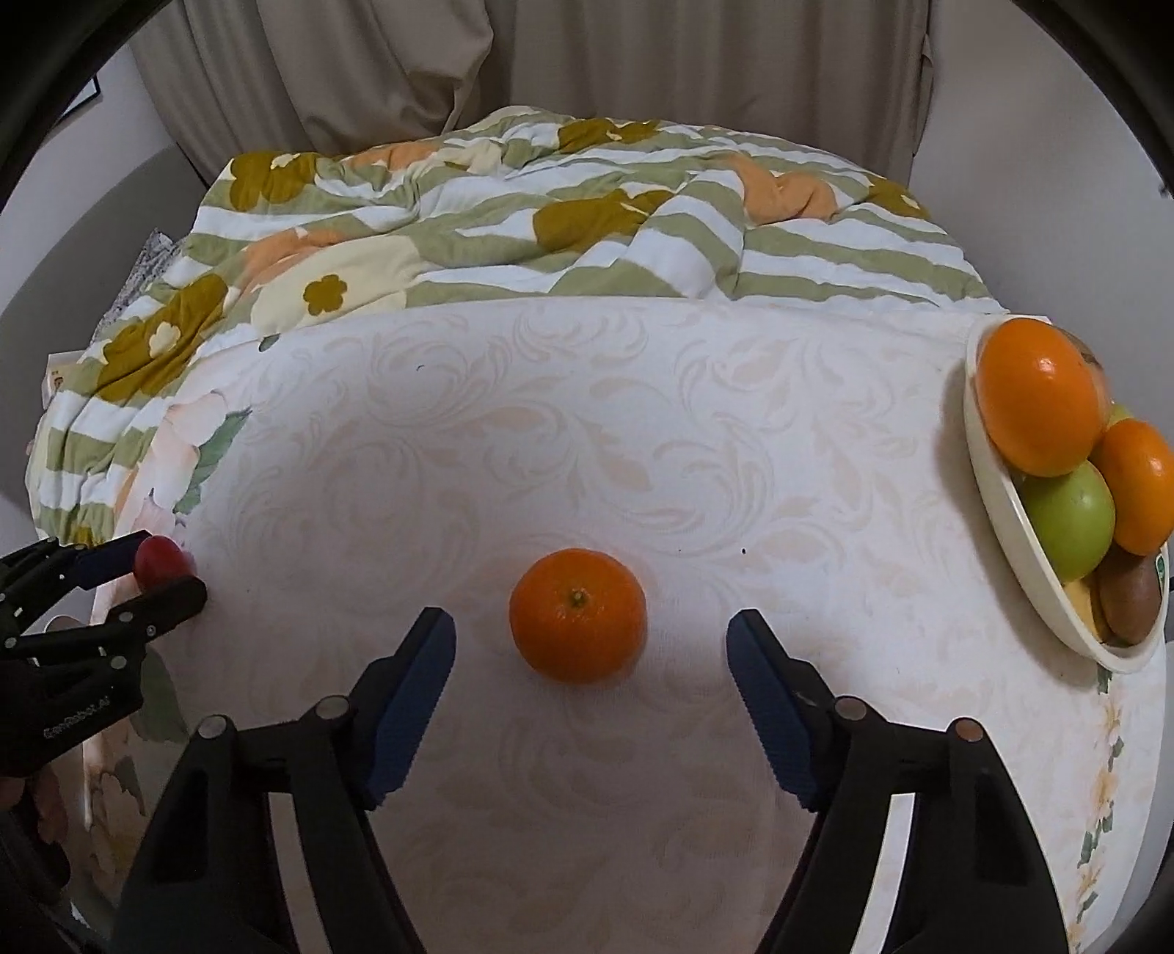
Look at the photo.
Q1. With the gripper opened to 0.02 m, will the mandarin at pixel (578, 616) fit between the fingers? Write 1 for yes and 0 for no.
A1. 0

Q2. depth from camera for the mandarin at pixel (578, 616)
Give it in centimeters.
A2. 10.7

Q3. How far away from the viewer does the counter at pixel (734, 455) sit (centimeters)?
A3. 15.9

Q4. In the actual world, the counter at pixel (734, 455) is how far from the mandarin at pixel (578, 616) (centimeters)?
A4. 8.9

